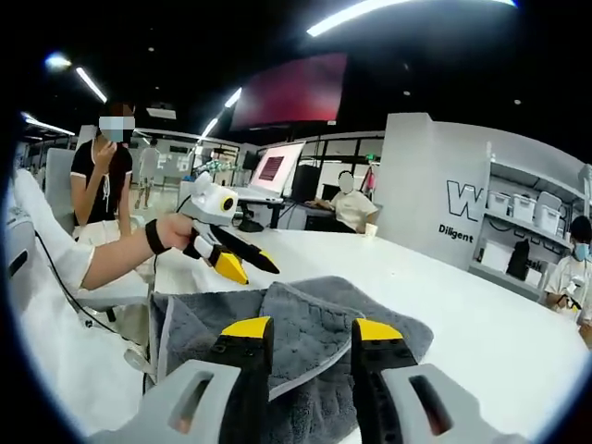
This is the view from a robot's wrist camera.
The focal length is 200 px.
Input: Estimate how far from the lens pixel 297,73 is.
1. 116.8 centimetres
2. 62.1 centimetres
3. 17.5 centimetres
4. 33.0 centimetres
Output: 2.
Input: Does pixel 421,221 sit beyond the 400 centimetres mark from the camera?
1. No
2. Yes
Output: 1.
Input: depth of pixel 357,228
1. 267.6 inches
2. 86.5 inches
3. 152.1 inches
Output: 2.
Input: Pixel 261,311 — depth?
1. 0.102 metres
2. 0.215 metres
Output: 2.
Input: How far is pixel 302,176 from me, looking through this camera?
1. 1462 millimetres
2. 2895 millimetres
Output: 2.
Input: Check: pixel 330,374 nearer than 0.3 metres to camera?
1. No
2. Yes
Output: 2.
